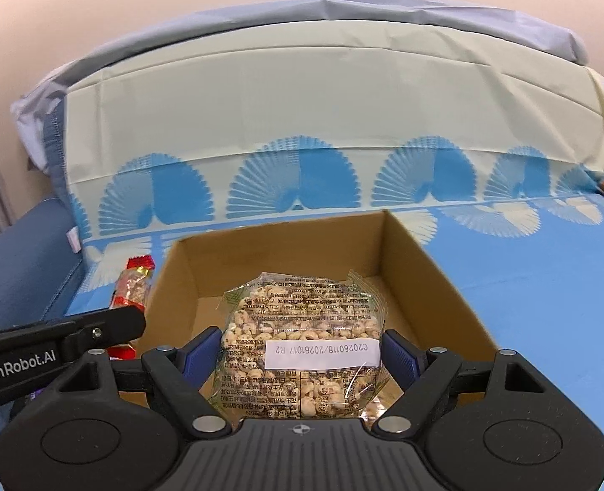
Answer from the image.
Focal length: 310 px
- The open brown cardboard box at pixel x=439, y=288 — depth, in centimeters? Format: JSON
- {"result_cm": 28}
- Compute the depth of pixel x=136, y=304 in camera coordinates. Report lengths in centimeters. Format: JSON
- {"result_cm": 16}
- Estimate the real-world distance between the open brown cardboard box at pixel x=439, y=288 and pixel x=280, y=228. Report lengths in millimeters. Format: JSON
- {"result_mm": 205}
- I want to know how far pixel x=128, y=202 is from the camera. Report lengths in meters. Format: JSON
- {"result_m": 0.60}
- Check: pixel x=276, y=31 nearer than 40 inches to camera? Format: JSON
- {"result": true}
